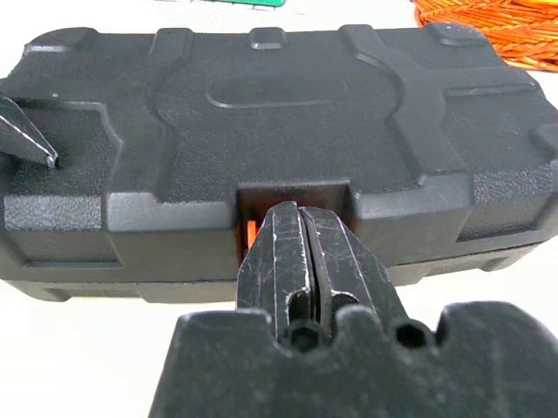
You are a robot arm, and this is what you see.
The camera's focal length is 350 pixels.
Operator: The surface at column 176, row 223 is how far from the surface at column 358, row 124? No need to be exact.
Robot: around 3 inches
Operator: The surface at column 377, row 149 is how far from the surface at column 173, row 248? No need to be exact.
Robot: around 3 inches
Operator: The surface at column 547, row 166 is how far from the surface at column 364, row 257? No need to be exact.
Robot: around 4 inches
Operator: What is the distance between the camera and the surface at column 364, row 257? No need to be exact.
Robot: around 3 inches
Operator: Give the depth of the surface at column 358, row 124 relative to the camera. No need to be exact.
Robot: around 5 inches
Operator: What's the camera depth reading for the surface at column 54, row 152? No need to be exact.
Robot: around 4 inches
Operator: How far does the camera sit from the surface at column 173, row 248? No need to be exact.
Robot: around 4 inches
